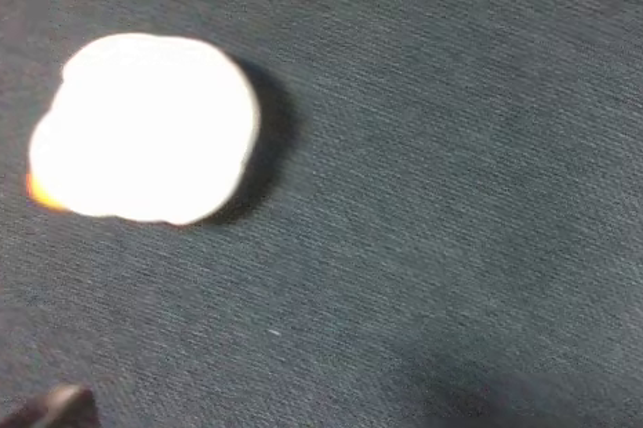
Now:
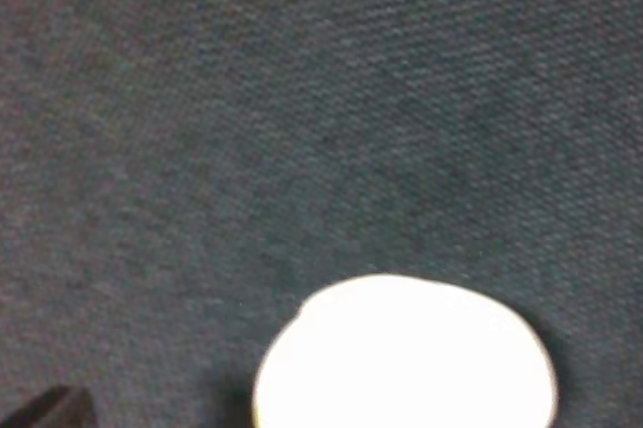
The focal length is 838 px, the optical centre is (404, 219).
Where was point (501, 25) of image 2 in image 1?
out of view
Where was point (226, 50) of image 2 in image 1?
out of view
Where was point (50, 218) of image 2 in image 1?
out of view
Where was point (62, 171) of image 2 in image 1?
out of view
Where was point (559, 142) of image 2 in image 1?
out of view
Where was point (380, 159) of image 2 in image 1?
out of view
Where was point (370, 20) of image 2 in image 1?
out of view
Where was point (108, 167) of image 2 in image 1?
out of view
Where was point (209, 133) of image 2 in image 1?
out of view
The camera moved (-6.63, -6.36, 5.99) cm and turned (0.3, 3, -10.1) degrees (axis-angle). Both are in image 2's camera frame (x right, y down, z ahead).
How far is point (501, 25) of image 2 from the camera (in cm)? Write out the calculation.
Match in image 1: out of view, so can't triangulate
Depth by eye: about 14.8 cm
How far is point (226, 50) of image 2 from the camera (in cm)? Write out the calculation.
Match in image 1: out of view, so can't triangulate
Depth by eye: about 14.7 cm
